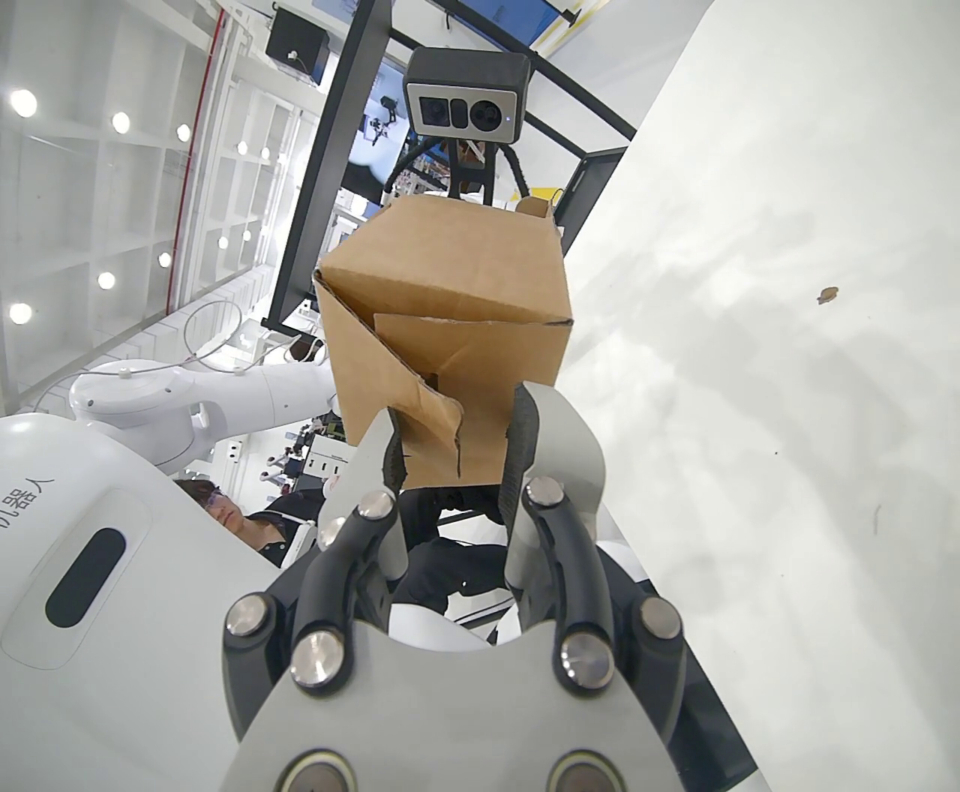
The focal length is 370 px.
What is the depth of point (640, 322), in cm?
39.9
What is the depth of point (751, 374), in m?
0.275
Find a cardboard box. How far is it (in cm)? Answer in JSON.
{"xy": [445, 304], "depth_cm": 11.5}
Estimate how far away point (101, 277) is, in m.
3.566
